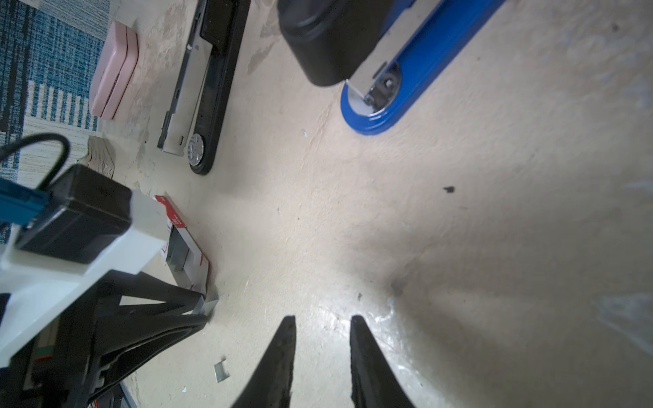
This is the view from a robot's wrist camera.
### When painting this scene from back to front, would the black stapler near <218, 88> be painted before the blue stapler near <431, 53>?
Yes

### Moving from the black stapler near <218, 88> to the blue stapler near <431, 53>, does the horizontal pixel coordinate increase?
Yes

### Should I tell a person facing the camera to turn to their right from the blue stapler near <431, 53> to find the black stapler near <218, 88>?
Yes

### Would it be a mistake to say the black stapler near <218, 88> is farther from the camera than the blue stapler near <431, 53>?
No

